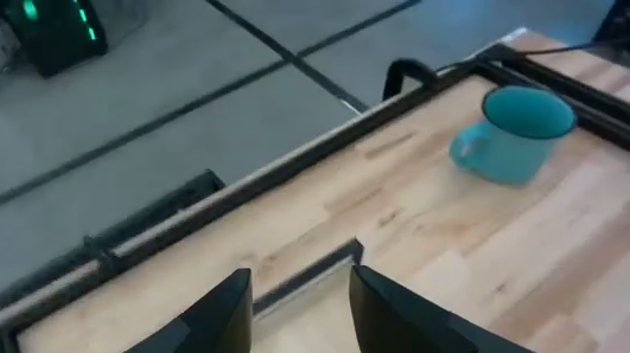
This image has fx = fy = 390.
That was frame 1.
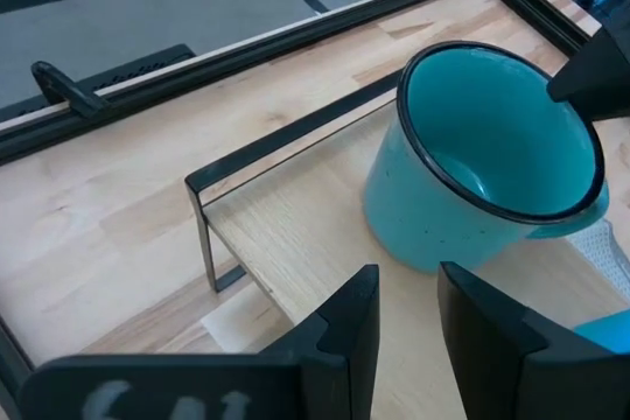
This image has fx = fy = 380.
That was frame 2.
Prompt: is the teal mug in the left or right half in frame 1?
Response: right

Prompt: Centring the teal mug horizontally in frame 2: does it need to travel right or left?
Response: left

